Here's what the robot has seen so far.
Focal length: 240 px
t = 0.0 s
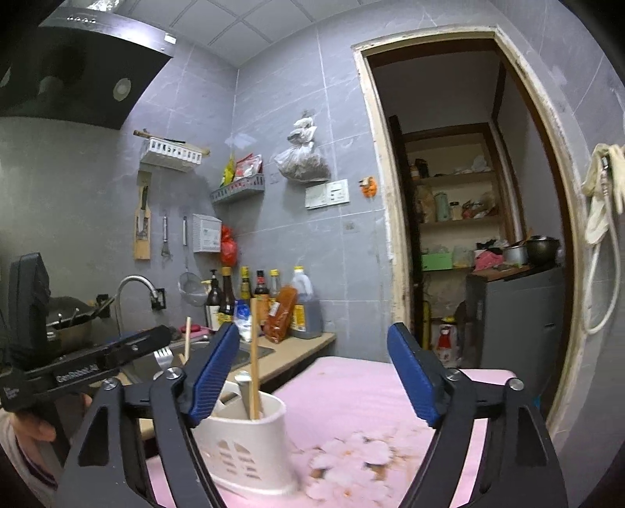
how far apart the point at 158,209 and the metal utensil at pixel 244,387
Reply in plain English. I'd say 85.3 cm.
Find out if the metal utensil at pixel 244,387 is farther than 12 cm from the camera yes
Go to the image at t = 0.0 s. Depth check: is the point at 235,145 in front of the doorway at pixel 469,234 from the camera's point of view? yes
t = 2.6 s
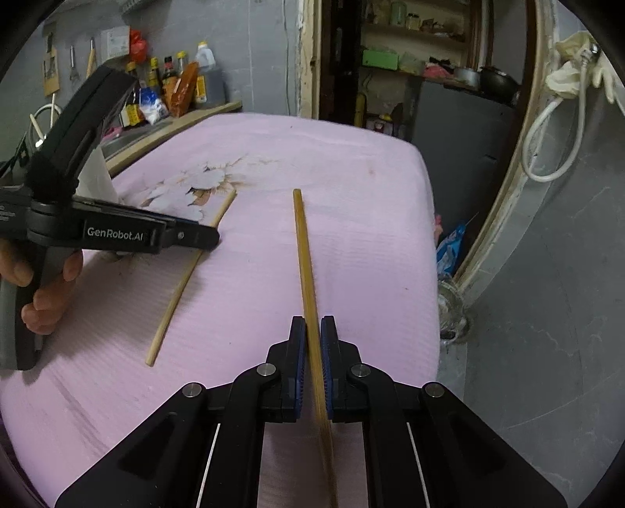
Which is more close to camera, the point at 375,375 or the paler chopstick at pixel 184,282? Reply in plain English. It looks like the point at 375,375 is nearer.
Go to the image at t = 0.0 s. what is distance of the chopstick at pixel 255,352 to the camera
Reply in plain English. 24.1 cm or so.
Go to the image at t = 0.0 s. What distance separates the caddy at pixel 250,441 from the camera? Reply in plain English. Maybe 16.3 cm.
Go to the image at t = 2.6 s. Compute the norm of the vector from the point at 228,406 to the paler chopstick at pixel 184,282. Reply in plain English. It comes to 12.3 cm.
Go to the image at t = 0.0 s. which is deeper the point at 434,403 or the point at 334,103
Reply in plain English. The point at 334,103 is further.
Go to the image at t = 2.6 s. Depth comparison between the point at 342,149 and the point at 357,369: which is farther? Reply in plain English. The point at 342,149 is farther.
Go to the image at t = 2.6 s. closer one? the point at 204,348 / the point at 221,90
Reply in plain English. It looks like the point at 204,348 is nearer.
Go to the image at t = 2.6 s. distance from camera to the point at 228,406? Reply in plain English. About 5.8 cm.
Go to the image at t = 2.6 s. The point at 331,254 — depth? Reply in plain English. 17.0 cm.
